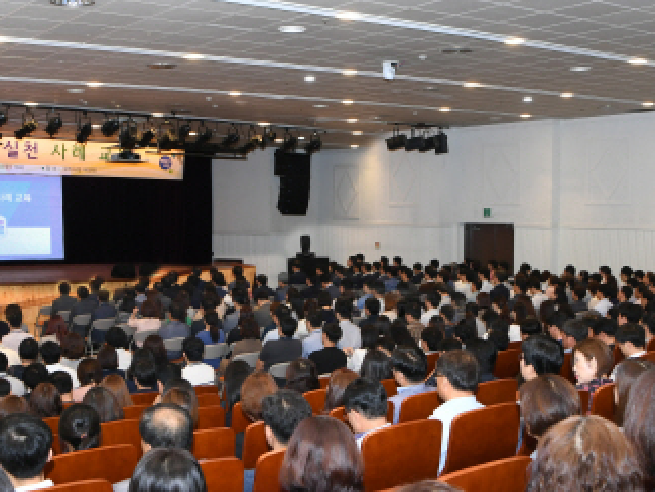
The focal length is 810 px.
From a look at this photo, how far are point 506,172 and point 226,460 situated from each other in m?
15.9

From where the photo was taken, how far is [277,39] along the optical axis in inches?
348

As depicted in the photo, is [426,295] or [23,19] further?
[426,295]

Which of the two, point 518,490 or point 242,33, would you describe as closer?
point 518,490

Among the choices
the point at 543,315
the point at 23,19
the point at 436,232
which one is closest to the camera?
the point at 23,19

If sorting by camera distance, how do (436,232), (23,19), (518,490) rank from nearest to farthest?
(518,490) < (23,19) < (436,232)

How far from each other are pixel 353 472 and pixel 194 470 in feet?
1.94

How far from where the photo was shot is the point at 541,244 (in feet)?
58.2

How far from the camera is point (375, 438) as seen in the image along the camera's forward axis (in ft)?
11.6

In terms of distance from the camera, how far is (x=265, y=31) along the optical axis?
8444 millimetres

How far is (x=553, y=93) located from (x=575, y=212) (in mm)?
4764

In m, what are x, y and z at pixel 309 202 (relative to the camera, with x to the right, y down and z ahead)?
(-0.52, -1.19, 22.56)

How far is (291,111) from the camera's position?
1528cm

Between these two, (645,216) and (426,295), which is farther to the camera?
(645,216)

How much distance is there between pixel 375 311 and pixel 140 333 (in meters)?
2.97

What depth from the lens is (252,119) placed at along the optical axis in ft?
55.2

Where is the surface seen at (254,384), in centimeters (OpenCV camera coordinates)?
(-44, 84, 485)

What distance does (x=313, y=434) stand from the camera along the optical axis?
9.14 ft

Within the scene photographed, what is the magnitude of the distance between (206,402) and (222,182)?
18.1 metres

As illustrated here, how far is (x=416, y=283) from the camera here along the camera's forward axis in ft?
48.9

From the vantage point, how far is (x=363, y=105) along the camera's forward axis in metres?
14.5

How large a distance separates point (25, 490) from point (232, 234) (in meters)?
20.8

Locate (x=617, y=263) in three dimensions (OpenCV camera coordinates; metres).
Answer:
(5.89, 0.36, 16.59)
